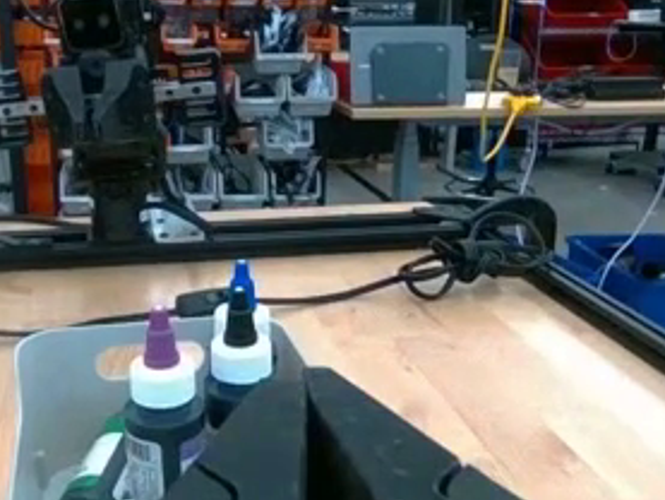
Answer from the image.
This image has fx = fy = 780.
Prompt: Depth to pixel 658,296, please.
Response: 256.3 cm.

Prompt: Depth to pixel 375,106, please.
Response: 230.5 cm.

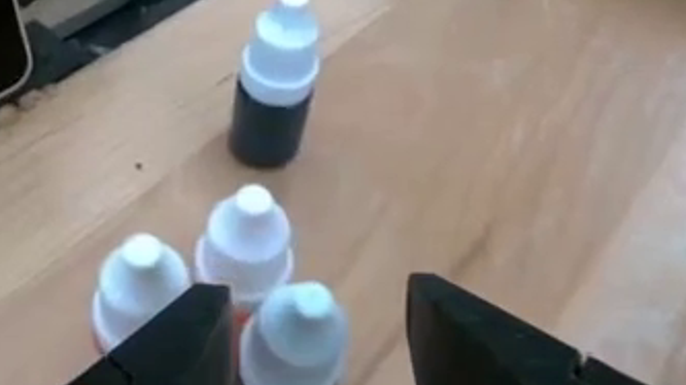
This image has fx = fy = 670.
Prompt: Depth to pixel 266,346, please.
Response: 10.5 cm.

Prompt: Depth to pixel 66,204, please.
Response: 15.4 cm.

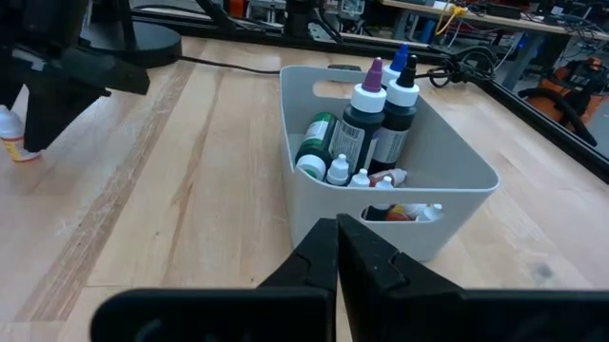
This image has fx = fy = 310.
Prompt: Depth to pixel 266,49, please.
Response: 59.8 cm.

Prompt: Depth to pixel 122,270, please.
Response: 20.3 cm.

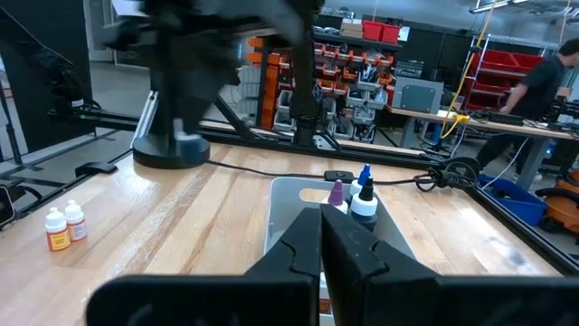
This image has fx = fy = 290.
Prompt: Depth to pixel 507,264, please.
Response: 40.9 cm.

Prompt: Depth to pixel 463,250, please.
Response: 42.9 cm.

